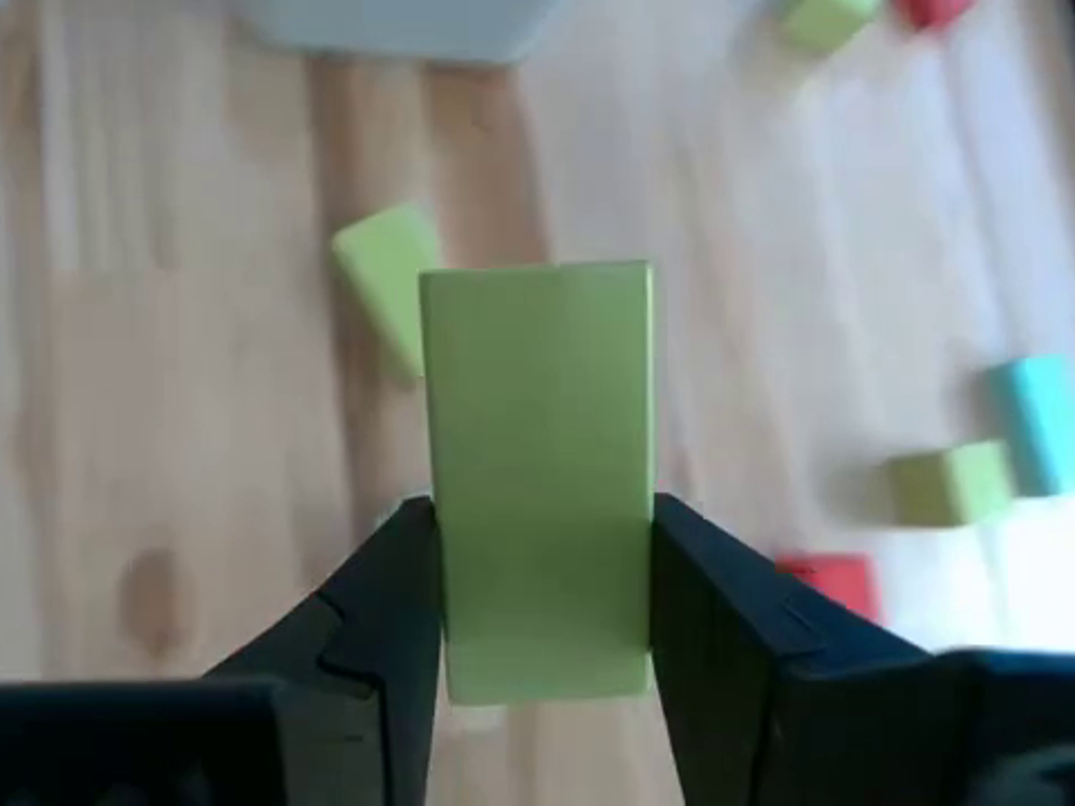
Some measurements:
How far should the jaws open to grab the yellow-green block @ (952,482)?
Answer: 0.030 m, roughly.
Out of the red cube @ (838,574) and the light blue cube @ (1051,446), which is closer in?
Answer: The red cube, by the look of it.
